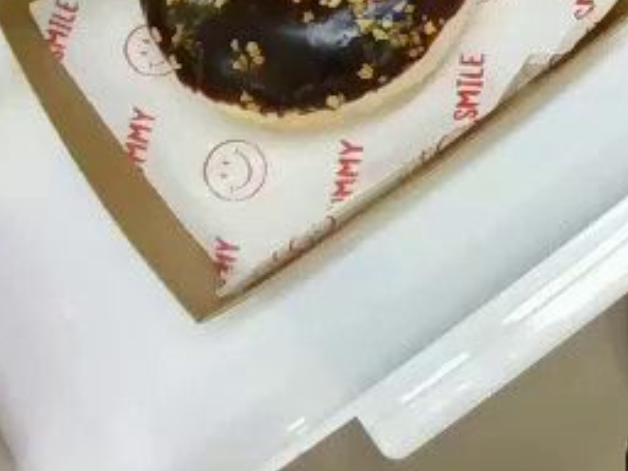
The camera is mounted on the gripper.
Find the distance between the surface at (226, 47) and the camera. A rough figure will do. Around 0.22m
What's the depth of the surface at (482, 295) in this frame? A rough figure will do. Around 0.23m
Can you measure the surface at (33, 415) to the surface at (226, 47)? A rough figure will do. Around 0.13m
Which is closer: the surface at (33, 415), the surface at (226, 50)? The surface at (226, 50)
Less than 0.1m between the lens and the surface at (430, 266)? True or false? False
